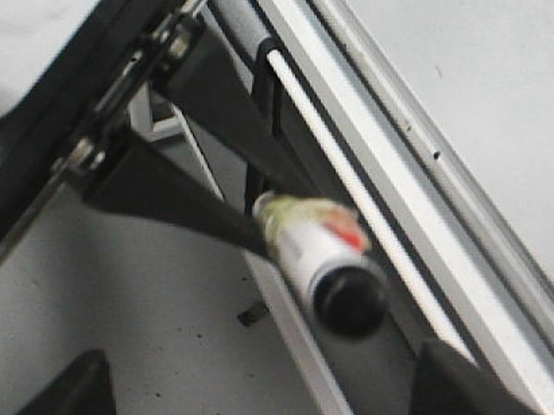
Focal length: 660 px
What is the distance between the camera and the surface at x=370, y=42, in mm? ~332 millimeters.
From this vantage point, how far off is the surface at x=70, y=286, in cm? ~120.2 centimeters.
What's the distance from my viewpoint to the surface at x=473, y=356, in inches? ~13.1 inches.
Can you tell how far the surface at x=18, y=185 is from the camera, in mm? ~190 millimeters.
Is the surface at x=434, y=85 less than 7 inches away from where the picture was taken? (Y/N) N.
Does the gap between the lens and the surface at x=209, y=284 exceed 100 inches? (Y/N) N.
